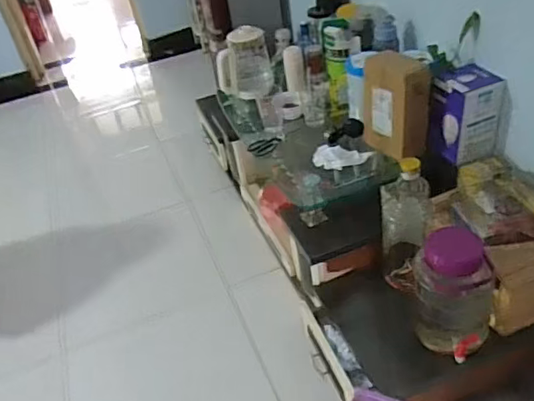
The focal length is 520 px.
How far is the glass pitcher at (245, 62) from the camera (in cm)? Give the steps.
Edges: (245, 25), (245, 99)
Physical span ≈ 26.1 cm
Span in the image = 99 - 25 = 74 px
Distance = focal length · physical span / span in the image = 520 · 26.1 / 74 = 183.4 cm
